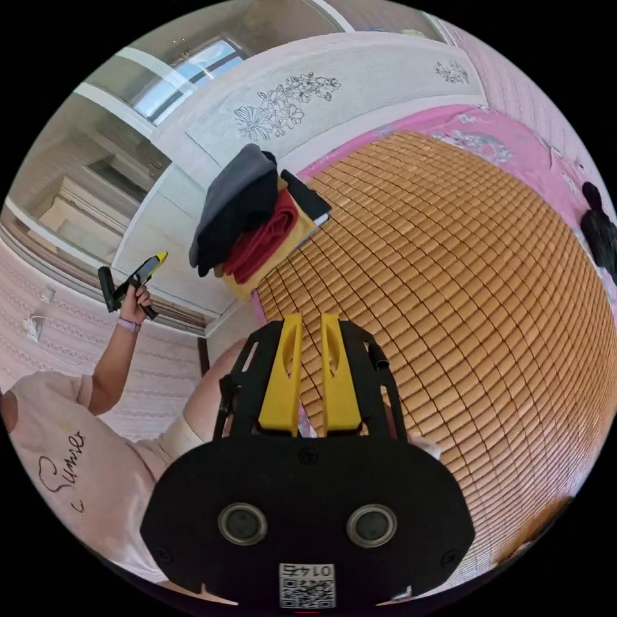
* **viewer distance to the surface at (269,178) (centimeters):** 33.4
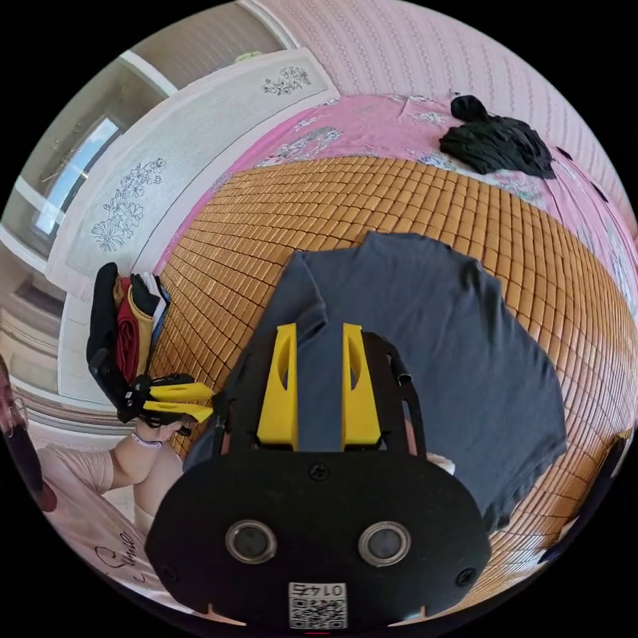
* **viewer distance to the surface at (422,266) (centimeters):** 22.0
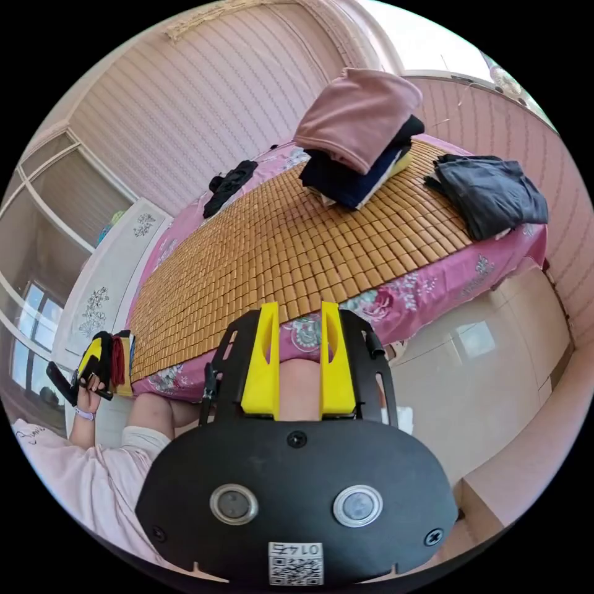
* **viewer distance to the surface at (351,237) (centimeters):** 36.6
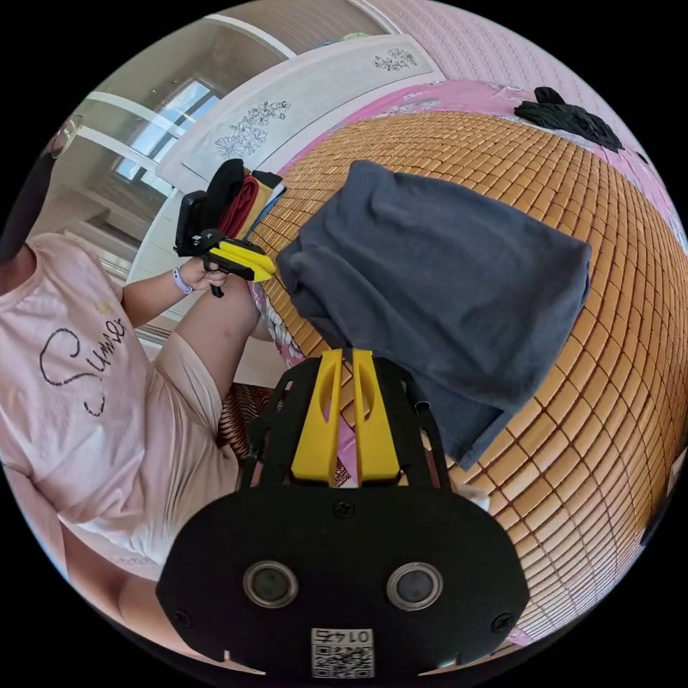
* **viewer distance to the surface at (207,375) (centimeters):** 37.8
